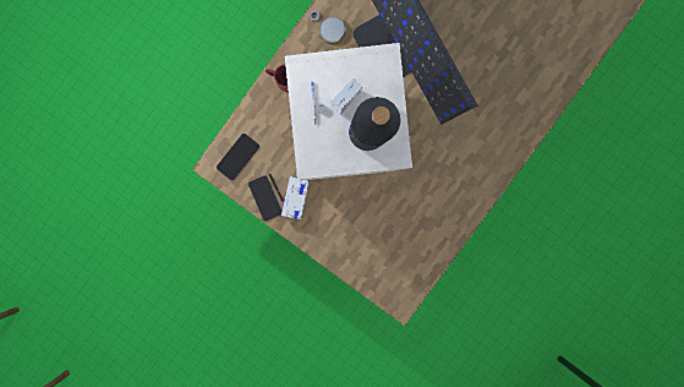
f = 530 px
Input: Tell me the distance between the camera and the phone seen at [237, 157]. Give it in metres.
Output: about 1.77 m
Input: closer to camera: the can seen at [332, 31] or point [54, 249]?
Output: the can seen at [332, 31]
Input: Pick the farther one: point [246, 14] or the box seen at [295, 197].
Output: point [246, 14]
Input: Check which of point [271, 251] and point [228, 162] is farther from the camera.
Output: point [271, 251]
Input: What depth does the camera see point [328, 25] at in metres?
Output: about 1.74 m
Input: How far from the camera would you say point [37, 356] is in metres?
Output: about 2.40 m
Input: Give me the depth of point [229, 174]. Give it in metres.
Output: about 1.77 m
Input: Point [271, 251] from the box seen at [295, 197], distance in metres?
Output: about 0.77 m
